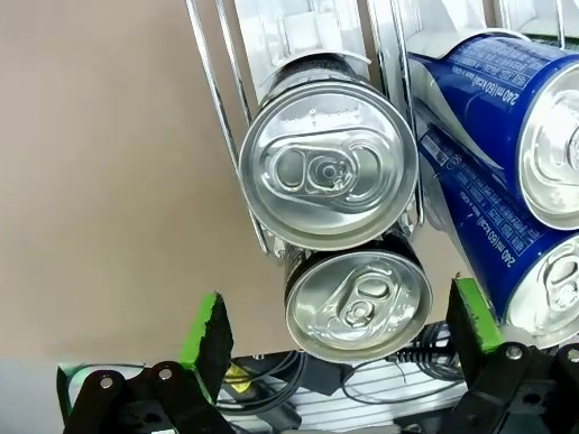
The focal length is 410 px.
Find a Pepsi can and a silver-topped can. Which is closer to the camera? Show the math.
Pepsi can: pixel (548, 279), depth ≈ 11.3 cm
Silver-topped can: pixel (358, 303), depth ≈ 13.5 cm
Depths: 11.3 < 13.5
Closer to the camera: Pepsi can
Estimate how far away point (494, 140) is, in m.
0.110
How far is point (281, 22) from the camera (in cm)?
20.6
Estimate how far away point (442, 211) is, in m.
0.181
